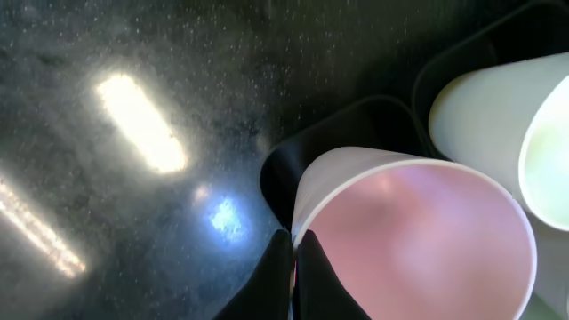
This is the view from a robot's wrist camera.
Is the white racked cup at pixel (498, 116) more in the foreground than the surface at (156, 148)? True or false? True
So how far is the white racked cup at pixel (498, 116) from the surface at (118, 52)? ~19.8cm
What depth would a depth sensor at the camera report for the surface at (58, 276)? ~19.3cm
Distance, the surface at (337, 140) to the surface at (91, 134)? ~15.4cm
What's the depth to the surface at (323, 41)? ~17.6cm
how far behind the surface at (118, 52), depth-wise, is the surface at (176, 250)? ~3.4cm
